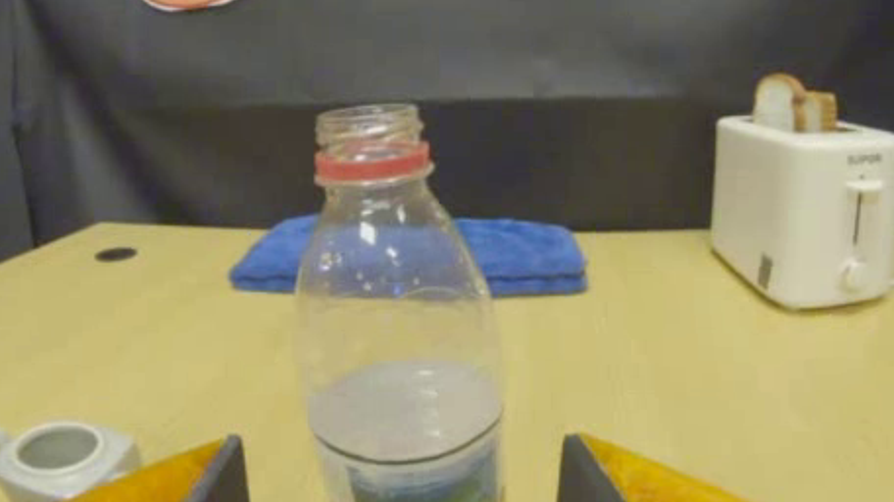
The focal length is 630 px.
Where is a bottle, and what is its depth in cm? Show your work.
Location: (395, 316)
Edge pixels: (303, 373), (499, 364)
Span in pixels = sqrt((499 - 303)^2 + (373 - 364)^2) = 196 px
Physical span ≈ 5.5 cm
Depth = focal length * physical span / span in pixels = 630 * 5.5 / 196 = 17.7 cm
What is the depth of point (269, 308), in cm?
58.0
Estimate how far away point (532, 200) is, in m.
0.77
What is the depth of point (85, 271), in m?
0.71
